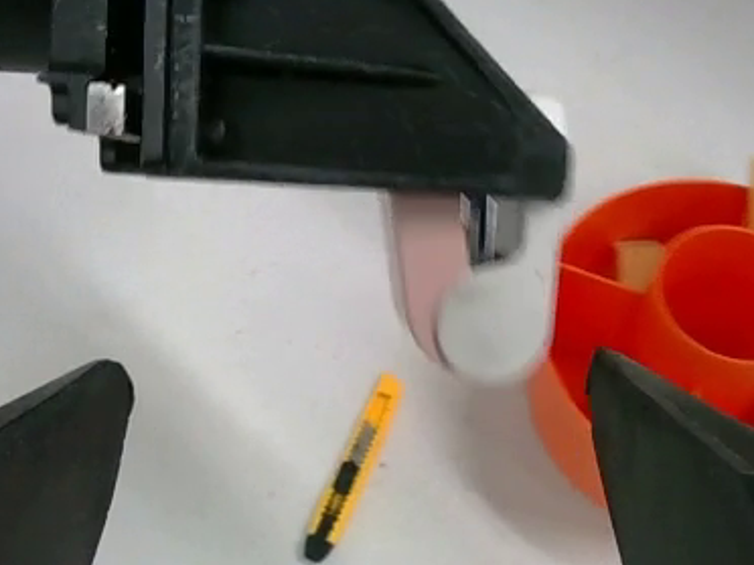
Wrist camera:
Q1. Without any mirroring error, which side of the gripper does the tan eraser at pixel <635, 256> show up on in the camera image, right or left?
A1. right

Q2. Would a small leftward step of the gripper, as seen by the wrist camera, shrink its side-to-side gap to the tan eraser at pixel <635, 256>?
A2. no

